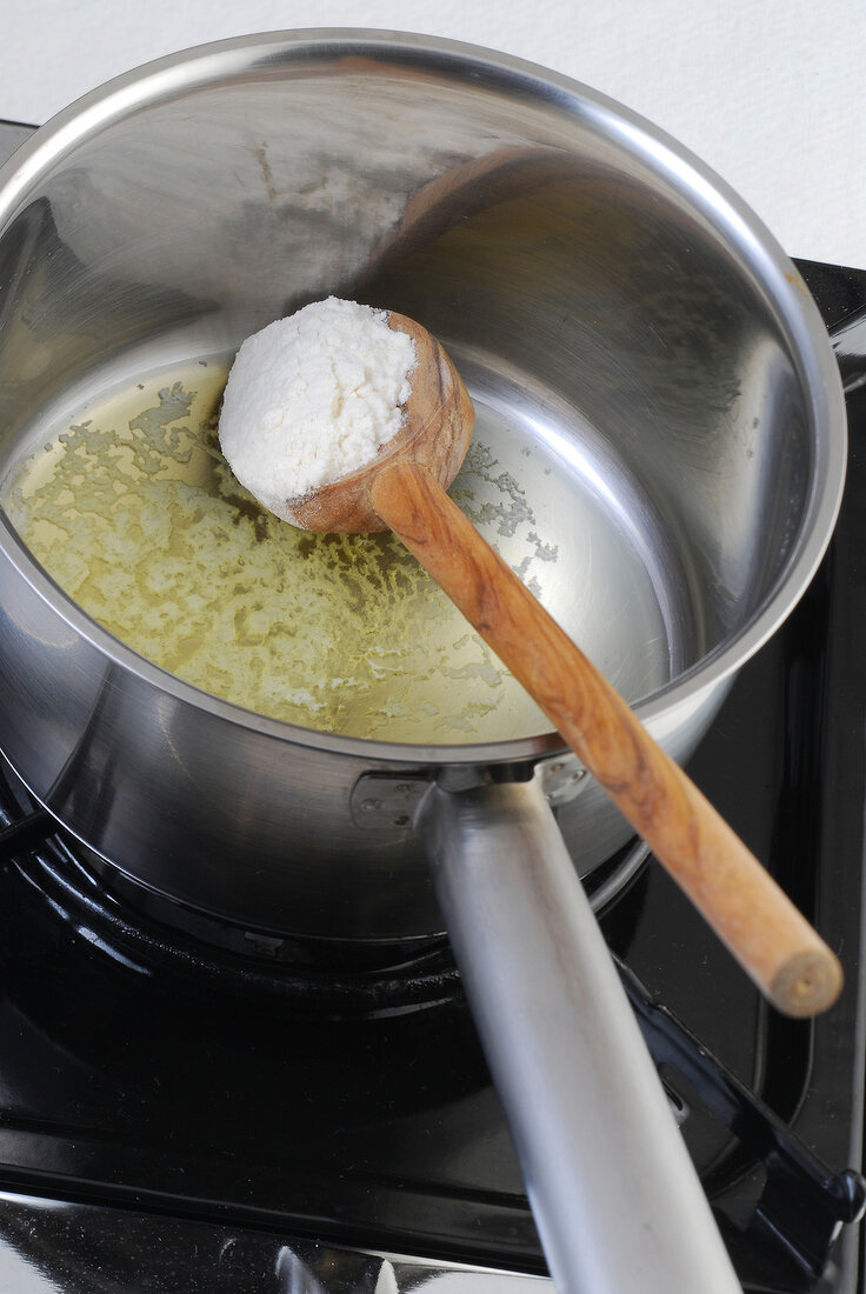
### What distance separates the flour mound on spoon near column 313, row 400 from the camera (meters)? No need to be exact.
0.39 m

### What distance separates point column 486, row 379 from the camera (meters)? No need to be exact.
0.45 m

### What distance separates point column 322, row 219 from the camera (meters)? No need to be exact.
0.41 m

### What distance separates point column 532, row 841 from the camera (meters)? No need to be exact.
0.29 m

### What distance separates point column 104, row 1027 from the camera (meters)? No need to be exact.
0.33 m

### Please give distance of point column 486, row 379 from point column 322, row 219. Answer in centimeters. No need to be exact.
6 cm

